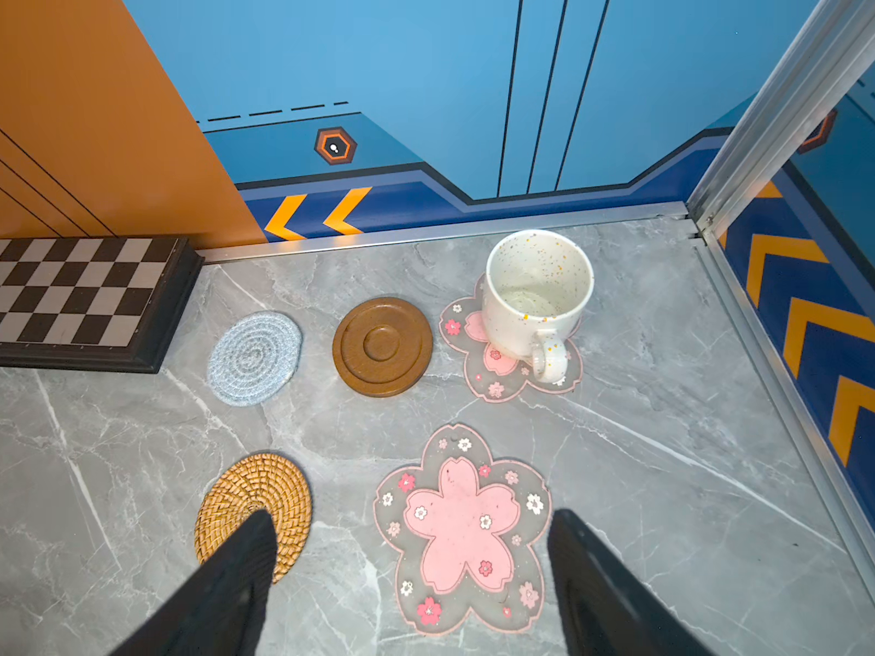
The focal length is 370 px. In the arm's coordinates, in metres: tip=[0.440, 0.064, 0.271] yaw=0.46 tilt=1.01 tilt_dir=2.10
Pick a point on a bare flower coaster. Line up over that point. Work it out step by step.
Bare flower coaster: pixel (460, 528)
Going straight down, the gripper lands at: (447, 549)
Gap right in the picture ~ 0.012 m
Gap up in the picture ~ 0.015 m
Picture right, in the arm's axes = (cos(yaw), sin(yaw)) = (cos(0.46), sin(0.46)) = (0.896, 0.444)
Picture up, in the arm's axes = (-sin(yaw), cos(yaw)) = (-0.444, 0.896)
Move = gap right * picture right + gap up * picture up = 0.012 * (0.896, 0.444) + 0.015 * (-0.444, 0.896) = (0.004, 0.019) m
Target = tip + move = (0.440, 0.064) + (0.004, 0.019) = (0.444, 0.083) m
Distance to move = sqrt(0.004**2 + 0.019**2) = 0.019 m
Lined up already (within 0.02 m)? 0.019 < 0.02, so yes
